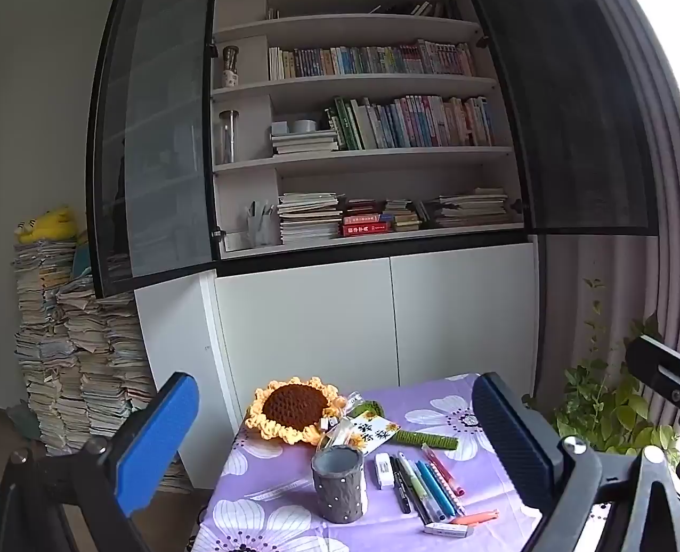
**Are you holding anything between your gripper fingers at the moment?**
No, nothing is gripped.

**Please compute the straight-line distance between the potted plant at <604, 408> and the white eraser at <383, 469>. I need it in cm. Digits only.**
58.6

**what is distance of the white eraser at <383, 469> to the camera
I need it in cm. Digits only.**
44.8

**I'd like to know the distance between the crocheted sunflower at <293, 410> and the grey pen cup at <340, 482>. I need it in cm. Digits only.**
25.1

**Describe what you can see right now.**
Between my two blue-padded gripper fingers is a small cloth-covered table with a crocheted flower, a grey cup and some pens on it, in front of a cabinet with open doors and shelves of books, with stacks of paper on the left and a leafy plant on the right.

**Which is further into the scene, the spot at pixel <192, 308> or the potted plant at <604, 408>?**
spot at pixel <192, 308>

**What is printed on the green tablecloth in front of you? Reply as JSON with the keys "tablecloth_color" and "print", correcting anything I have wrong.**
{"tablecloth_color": "purple, not green", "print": "large white flowers"}

